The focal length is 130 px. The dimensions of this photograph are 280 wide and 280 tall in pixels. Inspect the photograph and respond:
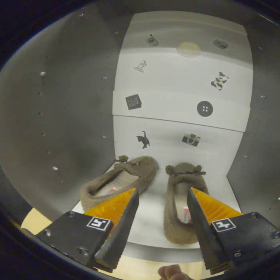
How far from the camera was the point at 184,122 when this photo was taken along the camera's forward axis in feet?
0.927

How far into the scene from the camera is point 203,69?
0.736 feet

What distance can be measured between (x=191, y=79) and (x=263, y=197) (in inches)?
12.41

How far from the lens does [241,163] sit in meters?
0.229

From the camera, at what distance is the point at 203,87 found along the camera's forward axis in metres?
0.241

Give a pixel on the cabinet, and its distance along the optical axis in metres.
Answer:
(66, 117), 0.185 metres

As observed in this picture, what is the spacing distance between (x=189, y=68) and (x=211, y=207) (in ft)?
1.003

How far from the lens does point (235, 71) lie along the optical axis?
19.6 centimetres

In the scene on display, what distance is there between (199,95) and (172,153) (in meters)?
0.180

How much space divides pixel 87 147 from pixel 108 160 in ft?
0.348

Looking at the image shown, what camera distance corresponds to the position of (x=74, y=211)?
196 millimetres

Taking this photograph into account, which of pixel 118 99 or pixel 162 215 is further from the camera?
pixel 118 99

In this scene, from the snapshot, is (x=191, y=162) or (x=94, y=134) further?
(x=191, y=162)

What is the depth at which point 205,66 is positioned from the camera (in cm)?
22.1

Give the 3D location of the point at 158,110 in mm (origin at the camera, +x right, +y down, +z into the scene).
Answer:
(42, -81, 292)

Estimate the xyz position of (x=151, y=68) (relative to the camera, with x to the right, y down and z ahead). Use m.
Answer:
(0.019, -0.196, 0.262)

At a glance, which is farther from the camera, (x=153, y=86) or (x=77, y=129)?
(x=153, y=86)

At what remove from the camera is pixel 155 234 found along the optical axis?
157 millimetres
